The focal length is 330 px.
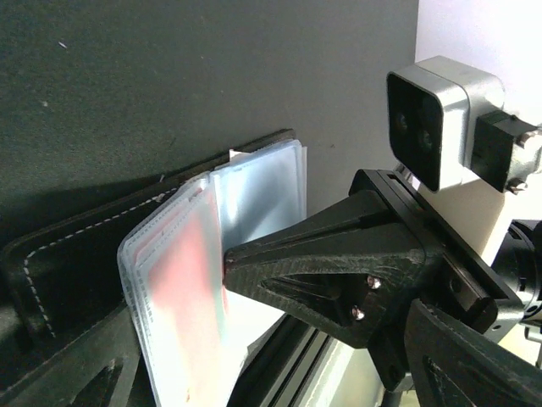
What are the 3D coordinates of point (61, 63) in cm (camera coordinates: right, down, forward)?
(-5.5, -3.8, 8.7)

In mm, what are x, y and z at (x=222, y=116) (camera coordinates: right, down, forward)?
(-22, -39, 145)

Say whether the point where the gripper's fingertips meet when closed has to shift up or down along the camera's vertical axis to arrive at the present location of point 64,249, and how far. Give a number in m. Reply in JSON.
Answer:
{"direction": "up", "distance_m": 0.021}

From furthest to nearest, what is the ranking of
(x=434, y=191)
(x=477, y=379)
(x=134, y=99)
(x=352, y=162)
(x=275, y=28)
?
(x=352, y=162)
(x=275, y=28)
(x=434, y=191)
(x=134, y=99)
(x=477, y=379)

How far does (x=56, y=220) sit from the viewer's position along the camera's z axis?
0.091 m

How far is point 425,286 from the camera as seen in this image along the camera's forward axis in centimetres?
13.9

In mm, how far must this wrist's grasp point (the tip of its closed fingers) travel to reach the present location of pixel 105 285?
54

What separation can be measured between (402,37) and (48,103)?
0.484m

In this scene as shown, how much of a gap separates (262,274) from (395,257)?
5.4 centimetres

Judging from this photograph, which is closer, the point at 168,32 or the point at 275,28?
the point at 168,32

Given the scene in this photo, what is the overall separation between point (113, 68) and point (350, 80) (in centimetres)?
22.7

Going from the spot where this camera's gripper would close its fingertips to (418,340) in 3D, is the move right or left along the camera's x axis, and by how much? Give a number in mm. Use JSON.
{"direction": "right", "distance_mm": 37}

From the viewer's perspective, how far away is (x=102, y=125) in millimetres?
99

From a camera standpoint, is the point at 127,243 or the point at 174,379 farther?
the point at 174,379

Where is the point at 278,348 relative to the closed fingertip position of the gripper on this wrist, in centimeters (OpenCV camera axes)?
(0.4, 7.1, 14.7)

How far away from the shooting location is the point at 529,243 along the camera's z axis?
0.530 feet

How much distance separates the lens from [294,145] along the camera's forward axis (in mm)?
185

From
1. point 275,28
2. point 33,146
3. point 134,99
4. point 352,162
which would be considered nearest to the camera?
point 33,146

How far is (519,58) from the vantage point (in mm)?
556

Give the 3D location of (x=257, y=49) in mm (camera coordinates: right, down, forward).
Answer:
(-7, -76, 161)

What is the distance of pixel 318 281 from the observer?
6.64 inches

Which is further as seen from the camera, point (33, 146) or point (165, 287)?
point (165, 287)

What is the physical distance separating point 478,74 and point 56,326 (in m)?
0.153

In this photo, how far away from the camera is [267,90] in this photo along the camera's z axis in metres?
0.174

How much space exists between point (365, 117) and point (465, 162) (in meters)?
0.234

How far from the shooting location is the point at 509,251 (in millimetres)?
156

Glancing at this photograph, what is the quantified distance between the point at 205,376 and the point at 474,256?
121 millimetres
